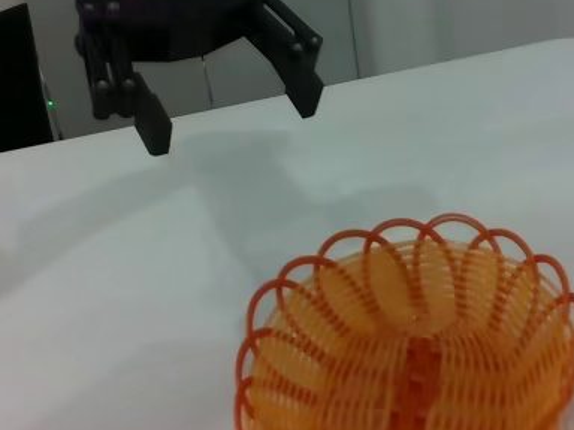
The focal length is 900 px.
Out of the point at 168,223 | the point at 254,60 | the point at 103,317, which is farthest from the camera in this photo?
the point at 254,60

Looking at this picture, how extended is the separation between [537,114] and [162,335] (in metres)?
0.337

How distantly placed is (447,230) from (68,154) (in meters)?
0.348

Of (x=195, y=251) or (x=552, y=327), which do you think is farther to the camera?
(x=195, y=251)

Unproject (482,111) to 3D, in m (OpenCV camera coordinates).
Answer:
(0.151, -0.080, 0.691)

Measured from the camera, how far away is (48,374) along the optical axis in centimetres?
48.2

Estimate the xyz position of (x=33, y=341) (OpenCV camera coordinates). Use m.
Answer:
(-0.139, 0.069, 0.511)

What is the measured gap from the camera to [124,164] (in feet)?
2.334

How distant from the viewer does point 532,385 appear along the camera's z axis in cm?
37.3

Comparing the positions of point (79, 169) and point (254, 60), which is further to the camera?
point (254, 60)

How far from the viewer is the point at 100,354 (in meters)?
0.491

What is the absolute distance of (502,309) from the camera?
0.418m

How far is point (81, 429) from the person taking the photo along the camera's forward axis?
17.29 inches

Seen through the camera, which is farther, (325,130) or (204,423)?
(325,130)

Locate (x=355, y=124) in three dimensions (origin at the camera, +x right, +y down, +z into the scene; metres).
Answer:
(0.054, -0.072, 0.713)

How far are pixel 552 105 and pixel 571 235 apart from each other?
0.641ft

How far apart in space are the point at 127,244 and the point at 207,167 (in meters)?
0.112

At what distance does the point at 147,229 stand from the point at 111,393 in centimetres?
17.1

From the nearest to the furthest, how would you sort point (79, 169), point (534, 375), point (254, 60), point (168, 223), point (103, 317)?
point (534, 375), point (103, 317), point (168, 223), point (79, 169), point (254, 60)

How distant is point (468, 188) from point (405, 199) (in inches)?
1.63

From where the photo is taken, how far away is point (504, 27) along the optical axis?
123.5cm

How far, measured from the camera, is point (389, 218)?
0.569 meters

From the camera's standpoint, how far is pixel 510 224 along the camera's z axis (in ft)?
1.761
